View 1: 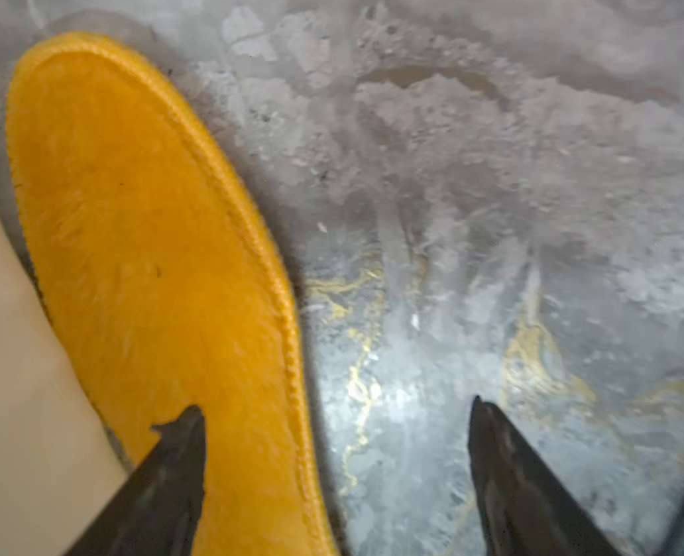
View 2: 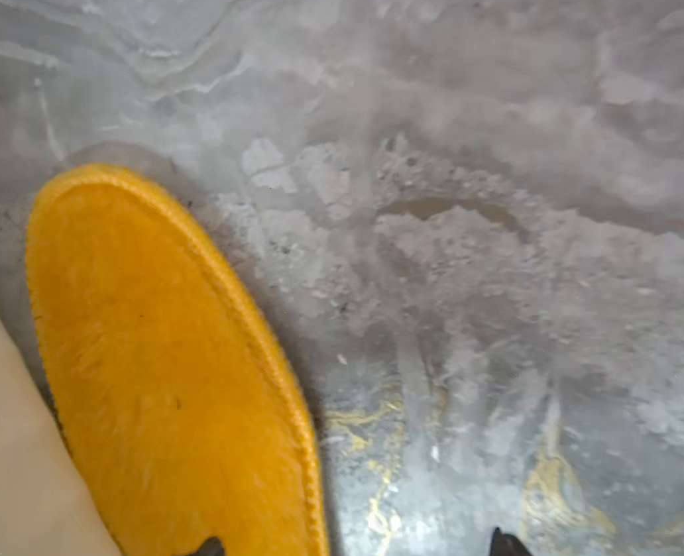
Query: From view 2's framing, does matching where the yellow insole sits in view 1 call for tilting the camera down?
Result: Yes
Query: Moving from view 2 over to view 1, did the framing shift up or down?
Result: Down
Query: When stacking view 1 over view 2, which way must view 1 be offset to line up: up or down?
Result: Down
